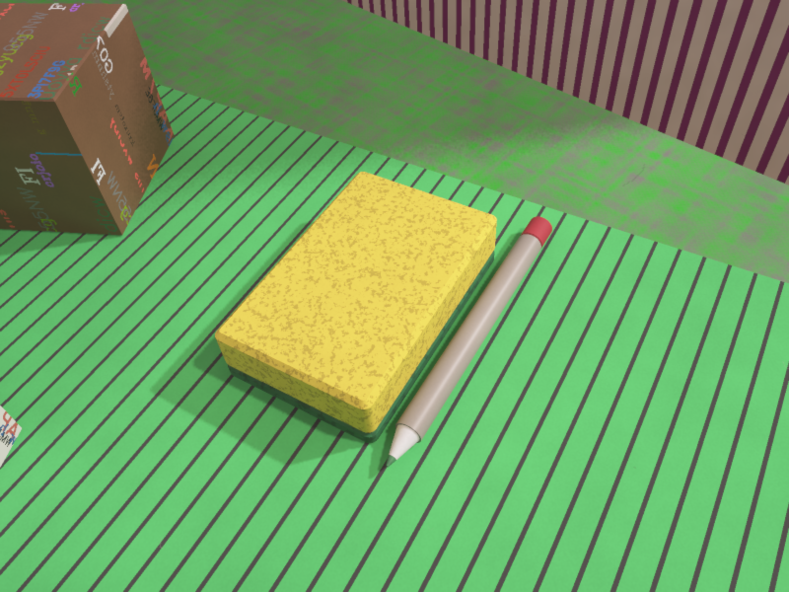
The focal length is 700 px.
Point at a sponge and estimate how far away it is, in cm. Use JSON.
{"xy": [360, 303], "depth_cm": 24.3}
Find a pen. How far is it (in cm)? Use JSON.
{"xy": [467, 339], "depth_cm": 24.9}
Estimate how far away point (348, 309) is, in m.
0.24
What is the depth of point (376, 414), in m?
0.23
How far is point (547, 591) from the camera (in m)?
0.20
